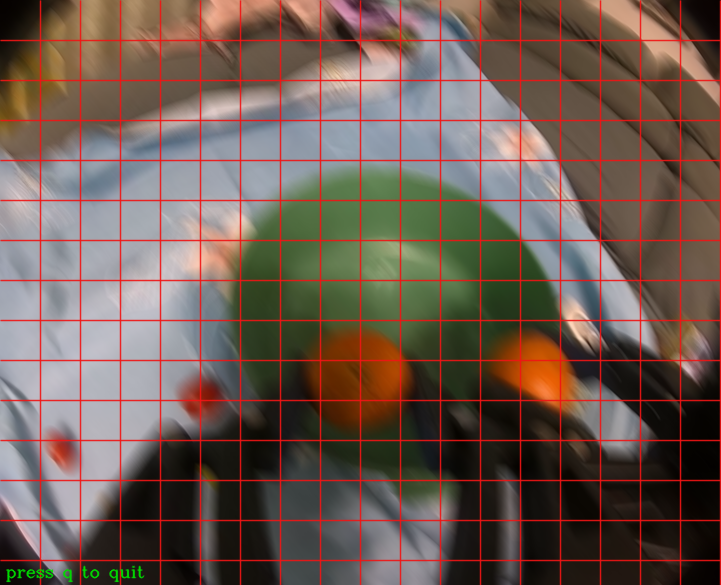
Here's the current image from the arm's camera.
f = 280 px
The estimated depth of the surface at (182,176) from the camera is 28.7 cm.
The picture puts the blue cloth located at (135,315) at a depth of 17.1 cm.
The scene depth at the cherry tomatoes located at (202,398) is 14.6 cm.
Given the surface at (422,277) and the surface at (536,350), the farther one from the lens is the surface at (422,277).
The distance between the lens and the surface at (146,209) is 24.7 cm.
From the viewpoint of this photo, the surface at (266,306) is 17.1 cm away.
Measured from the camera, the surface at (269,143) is 34.6 cm away.
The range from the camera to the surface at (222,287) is 17.7 cm.
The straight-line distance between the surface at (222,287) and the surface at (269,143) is 27.8 cm.
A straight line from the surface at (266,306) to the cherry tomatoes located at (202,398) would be 7.5 cm long.
